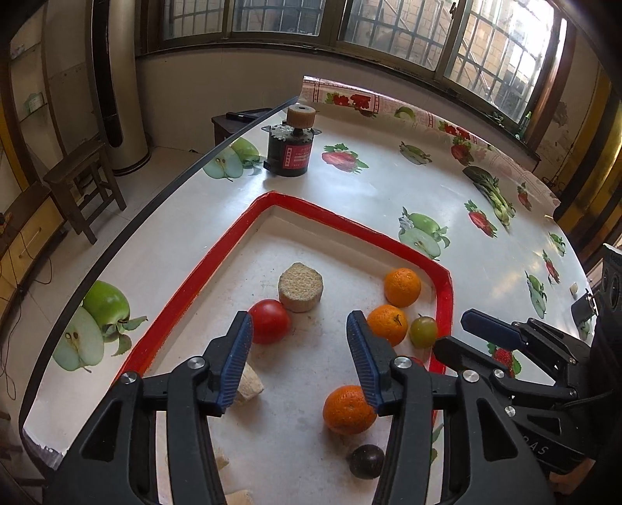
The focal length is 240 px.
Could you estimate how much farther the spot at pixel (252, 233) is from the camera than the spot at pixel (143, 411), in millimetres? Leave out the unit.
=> 178
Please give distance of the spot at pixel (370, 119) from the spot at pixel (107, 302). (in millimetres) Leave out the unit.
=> 570
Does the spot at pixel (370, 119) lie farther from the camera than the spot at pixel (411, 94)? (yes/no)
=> No
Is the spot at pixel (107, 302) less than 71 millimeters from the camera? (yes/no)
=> No
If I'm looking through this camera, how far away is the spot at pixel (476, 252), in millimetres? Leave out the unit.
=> 275
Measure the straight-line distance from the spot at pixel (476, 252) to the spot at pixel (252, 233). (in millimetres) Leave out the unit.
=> 302
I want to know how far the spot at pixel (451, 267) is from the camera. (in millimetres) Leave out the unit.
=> 251
